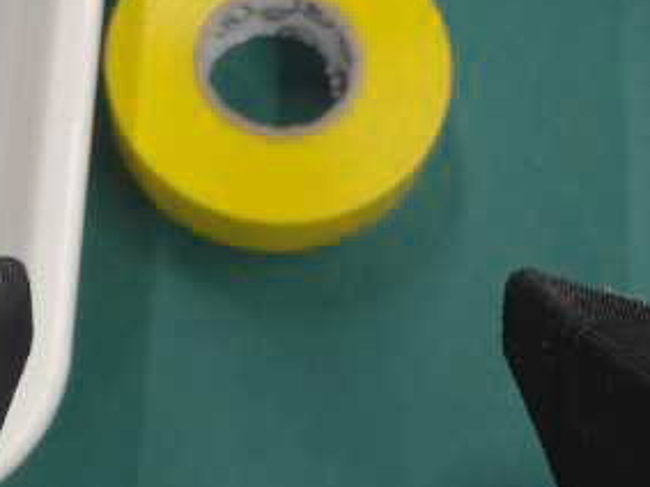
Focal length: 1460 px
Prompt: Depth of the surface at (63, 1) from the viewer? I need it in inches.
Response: about 11 in

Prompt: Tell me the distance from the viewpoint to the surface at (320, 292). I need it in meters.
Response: about 0.31 m

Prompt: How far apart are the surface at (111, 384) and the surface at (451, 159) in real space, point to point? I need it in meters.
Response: about 0.09 m

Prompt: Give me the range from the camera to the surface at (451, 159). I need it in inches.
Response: about 13 in

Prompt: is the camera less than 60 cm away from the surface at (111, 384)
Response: yes

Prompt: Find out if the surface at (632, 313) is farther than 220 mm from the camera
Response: no

